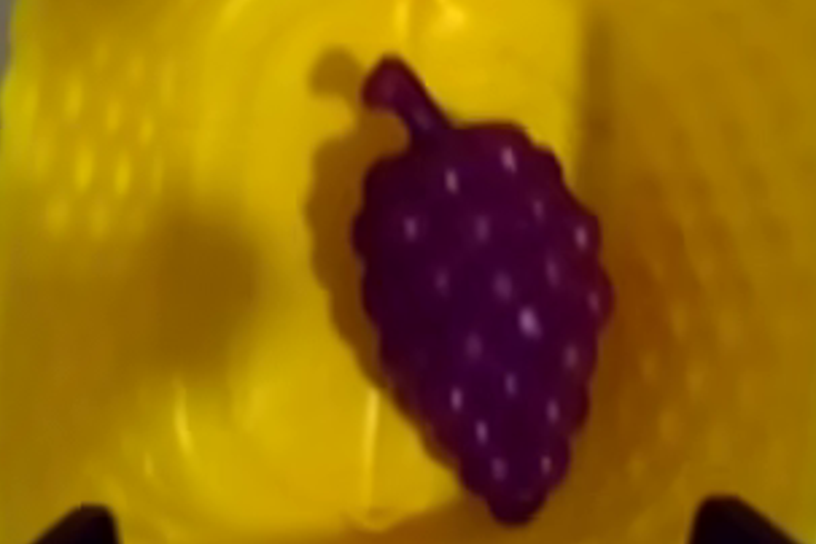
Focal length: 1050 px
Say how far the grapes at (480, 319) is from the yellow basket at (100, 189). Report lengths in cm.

10.4 centimeters

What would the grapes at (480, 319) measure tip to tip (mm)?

108 millimeters

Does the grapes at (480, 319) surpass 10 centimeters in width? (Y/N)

N

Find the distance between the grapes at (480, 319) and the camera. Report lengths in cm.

26.6 centimeters

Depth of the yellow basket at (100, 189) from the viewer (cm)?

26.6 centimeters

